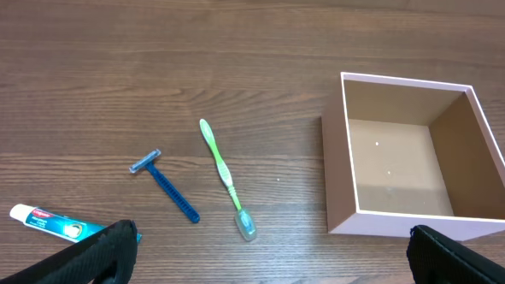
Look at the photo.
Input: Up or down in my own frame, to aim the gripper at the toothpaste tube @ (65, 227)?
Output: down
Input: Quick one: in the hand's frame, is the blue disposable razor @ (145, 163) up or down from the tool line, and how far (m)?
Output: down by 0.123 m
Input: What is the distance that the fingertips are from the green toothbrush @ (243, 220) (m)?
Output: around 0.255 m
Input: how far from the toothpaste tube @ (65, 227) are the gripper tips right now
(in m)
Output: around 0.325 m
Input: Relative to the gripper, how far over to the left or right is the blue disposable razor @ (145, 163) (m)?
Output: left by 0.171 m
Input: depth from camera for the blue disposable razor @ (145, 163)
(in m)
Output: around 0.368 m
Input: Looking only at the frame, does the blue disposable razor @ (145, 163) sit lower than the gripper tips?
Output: no
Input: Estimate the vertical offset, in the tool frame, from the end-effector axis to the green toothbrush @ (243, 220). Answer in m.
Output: down by 0.169 m
